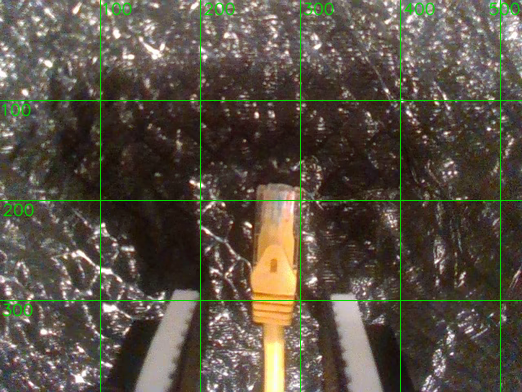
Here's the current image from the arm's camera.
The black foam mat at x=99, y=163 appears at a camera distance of 0.125 m.
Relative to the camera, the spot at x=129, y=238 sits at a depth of 0.134 m.
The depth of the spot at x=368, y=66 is 0.125 m.
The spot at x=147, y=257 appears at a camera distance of 0.137 m.
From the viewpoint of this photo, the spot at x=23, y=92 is 0.116 m away.
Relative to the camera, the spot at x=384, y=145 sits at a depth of 0.133 m.
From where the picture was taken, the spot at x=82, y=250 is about 0.133 m away.
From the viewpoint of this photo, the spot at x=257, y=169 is 0.131 m away.
